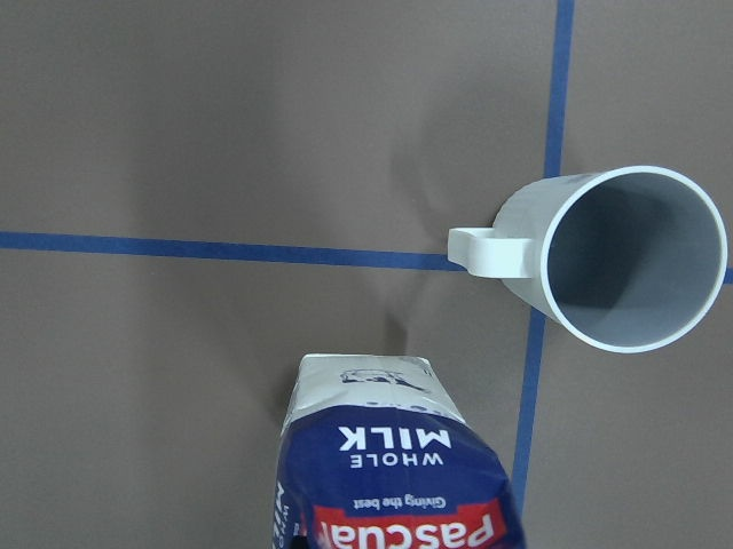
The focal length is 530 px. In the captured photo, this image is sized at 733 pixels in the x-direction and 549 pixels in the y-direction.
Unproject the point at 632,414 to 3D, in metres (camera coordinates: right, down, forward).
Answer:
(0.174, 0.090, 0.349)

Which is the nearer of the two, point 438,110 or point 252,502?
point 438,110

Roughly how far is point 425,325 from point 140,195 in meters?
0.19

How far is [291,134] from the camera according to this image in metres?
0.31

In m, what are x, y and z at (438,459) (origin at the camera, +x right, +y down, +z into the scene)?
(0.023, 0.060, 0.176)

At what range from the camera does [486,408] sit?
0.34 metres

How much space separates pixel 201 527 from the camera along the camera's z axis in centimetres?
34.5

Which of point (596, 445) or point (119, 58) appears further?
point (596, 445)

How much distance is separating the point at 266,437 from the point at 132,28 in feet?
0.83

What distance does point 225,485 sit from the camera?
1.119 feet

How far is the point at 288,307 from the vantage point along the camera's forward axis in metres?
0.33

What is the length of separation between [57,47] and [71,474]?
256 mm

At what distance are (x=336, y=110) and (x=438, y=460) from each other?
0.21 metres

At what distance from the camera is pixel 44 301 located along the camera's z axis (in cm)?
31.7

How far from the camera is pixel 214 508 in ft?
1.13

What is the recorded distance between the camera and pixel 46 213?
309mm

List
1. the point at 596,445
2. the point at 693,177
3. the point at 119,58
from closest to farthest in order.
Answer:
1. the point at 119,58
2. the point at 693,177
3. the point at 596,445

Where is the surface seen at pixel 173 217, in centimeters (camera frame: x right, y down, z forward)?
(-11.4, -3.5, 31.4)

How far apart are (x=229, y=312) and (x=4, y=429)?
0.523 feet

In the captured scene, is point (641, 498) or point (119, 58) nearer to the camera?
point (119, 58)

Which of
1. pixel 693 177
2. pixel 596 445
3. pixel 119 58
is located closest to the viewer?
pixel 119 58

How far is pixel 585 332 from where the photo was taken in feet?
0.86

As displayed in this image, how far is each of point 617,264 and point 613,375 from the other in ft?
0.27
